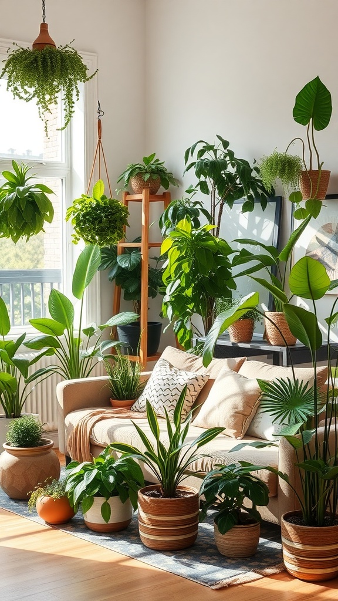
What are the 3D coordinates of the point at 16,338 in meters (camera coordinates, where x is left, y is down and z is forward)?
(1.16, 0.29, 5.72)

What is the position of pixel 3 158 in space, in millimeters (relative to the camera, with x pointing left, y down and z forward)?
(1266, -1091, 5738)

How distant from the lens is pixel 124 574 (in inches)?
130

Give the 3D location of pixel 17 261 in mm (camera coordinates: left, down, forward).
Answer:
(1191, -306, 5879)

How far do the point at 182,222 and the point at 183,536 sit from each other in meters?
2.06

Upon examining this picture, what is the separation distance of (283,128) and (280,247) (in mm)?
800

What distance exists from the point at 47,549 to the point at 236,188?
2695 mm

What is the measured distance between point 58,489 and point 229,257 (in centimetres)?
226

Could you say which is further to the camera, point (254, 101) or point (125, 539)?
point (254, 101)

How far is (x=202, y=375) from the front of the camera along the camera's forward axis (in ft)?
14.9

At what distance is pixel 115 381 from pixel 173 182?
1.73 metres

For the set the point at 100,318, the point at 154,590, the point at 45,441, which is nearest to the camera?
the point at 154,590

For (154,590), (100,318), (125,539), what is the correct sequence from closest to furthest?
(154,590) < (125,539) < (100,318)

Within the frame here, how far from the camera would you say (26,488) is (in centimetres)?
445

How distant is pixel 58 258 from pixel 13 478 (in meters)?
2.18

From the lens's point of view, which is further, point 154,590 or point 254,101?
point 254,101

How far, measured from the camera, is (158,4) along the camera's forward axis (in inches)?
243

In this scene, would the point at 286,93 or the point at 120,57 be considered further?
the point at 120,57

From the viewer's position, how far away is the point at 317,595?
3072 millimetres

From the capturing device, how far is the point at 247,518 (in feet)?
11.5

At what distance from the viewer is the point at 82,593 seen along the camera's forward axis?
310 centimetres

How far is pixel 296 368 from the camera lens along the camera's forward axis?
13.3 ft

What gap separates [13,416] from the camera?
4891 millimetres
